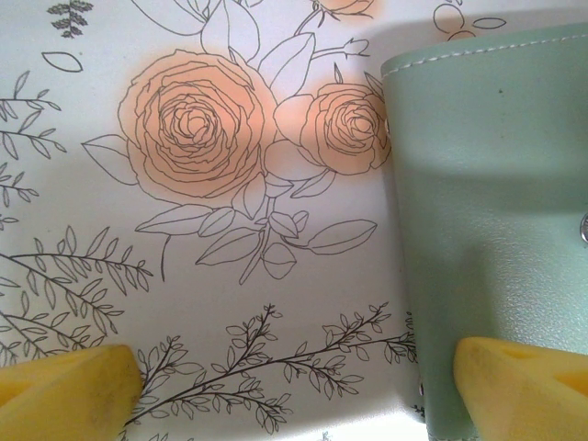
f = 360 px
Where along the depth axis is the surface at (234, 401), counting from the camera? Roughly is fine.
4 inches.
Along the viewing direction, how far away is the surface at (23, 356)? Roughly is fine.
3 inches.
Which one is closer up, the surface at (254, 65) or the surface at (507, 376)?
The surface at (507, 376).
Camera distance of the surface at (202, 47)? Roughly is fine.
4 inches.
Camera-to-surface at (419, 165) range? Roughly is fine.
3 inches.
Work out how far the surface at (293, 399) is from the camera's viewpoint. Roughly is fine.
4 inches.
Please estimate how far the surface at (23, 356) lies from the surface at (234, 401). Roughly is fine.
2 inches.
